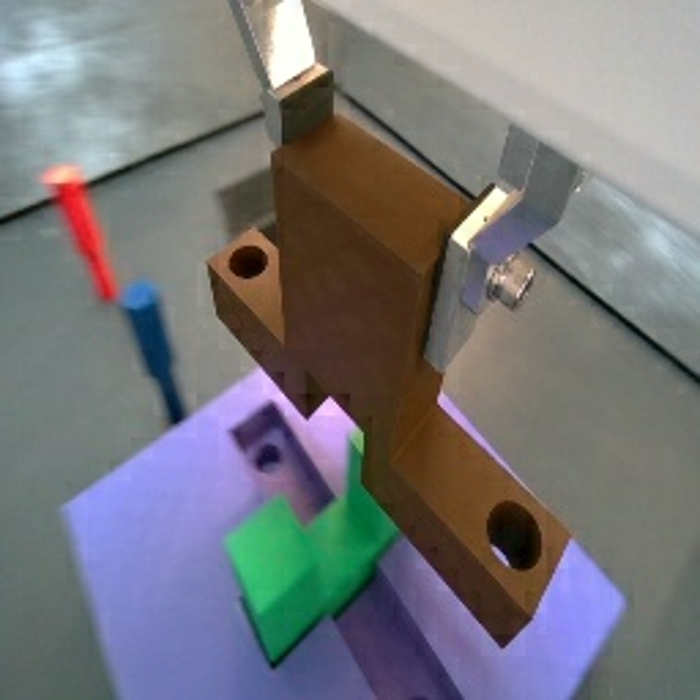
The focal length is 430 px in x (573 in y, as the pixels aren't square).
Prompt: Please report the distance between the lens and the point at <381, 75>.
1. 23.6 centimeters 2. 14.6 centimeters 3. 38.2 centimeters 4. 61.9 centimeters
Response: 4.

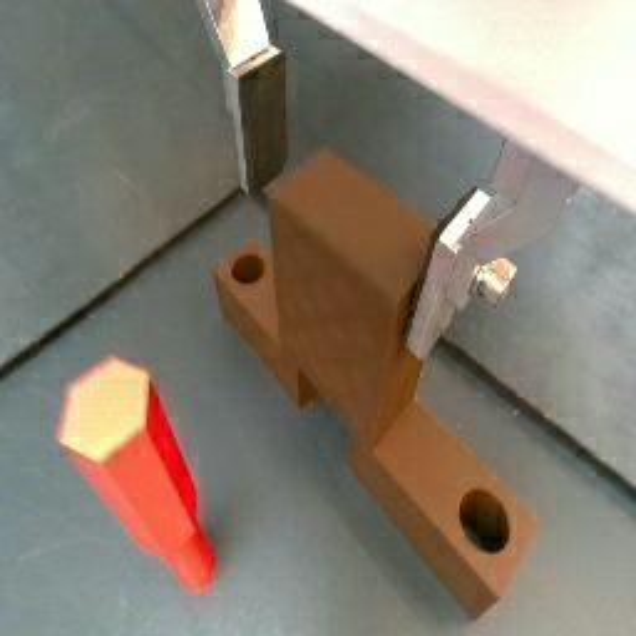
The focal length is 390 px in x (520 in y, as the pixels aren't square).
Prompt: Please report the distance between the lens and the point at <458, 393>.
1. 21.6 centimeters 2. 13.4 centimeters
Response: 1.

